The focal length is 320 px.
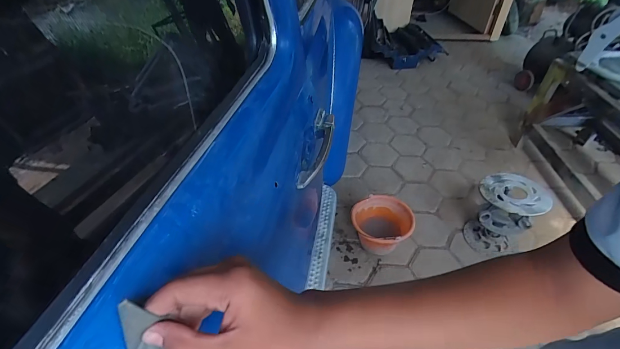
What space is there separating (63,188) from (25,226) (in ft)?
4.472

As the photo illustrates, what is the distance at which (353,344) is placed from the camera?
0.256 meters

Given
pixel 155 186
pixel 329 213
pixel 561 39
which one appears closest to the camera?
pixel 155 186

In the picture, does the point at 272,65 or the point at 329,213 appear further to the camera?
the point at 329,213

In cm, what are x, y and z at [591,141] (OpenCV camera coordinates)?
(162.2, -19.0, 183.3)

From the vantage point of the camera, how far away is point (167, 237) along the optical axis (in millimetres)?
261

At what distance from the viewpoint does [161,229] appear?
0.261m

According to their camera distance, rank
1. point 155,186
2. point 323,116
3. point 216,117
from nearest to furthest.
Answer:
point 155,186, point 216,117, point 323,116

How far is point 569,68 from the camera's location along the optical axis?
153.6 centimetres

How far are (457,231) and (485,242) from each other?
115 mm

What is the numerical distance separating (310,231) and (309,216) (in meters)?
0.057

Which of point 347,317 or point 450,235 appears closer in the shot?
point 347,317

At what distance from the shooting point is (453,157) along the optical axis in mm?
1787

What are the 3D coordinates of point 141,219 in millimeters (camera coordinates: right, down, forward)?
(-137, 37, 259)

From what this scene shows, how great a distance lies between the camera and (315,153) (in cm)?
51.3

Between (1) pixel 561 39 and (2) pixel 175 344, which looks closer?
(2) pixel 175 344

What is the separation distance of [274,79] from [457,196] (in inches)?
53.37

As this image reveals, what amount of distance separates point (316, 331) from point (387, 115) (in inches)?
73.08

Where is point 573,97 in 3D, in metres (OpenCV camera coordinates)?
(1.212, -0.353, 1.462)

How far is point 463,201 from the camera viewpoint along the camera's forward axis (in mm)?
1523

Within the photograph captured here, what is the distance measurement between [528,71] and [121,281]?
9.090ft

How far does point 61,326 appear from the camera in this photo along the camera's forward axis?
19.7cm

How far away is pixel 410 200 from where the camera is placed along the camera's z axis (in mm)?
1523
